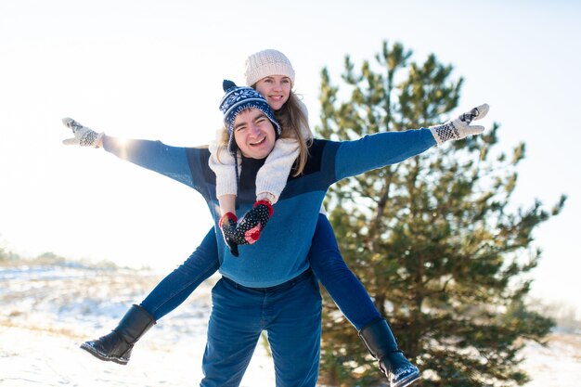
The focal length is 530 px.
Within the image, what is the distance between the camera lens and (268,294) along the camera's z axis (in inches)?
95.7

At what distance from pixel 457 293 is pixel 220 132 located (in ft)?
16.4

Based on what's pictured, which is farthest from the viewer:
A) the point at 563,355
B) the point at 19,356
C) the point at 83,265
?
the point at 83,265

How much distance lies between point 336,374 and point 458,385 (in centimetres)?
143

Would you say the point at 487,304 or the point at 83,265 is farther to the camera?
the point at 83,265

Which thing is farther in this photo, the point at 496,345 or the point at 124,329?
the point at 496,345

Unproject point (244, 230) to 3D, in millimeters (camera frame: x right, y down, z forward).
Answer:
(-180, 145, 2084)

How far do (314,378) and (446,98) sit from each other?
483 centimetres

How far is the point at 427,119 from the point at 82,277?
13532 mm

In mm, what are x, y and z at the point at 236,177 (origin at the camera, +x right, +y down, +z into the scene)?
(-240, -70, 2348)

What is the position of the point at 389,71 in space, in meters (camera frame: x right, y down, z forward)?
(1.27, -1.56, 6.82)

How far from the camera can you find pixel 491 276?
6309mm

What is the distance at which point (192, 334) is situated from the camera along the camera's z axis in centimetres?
1125

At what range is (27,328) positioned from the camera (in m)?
7.77

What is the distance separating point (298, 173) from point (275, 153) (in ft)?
0.47

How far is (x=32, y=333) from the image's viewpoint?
7.04 metres

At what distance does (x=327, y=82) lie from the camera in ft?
22.3

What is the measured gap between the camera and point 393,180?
6.63m

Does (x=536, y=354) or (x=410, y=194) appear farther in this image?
(x=536, y=354)

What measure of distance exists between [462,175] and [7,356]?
17.4 ft

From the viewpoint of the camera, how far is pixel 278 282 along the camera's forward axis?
7.83 ft

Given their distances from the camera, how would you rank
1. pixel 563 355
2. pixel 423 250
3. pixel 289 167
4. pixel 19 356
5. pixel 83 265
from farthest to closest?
pixel 83 265
pixel 563 355
pixel 423 250
pixel 19 356
pixel 289 167

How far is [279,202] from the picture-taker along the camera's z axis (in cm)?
237
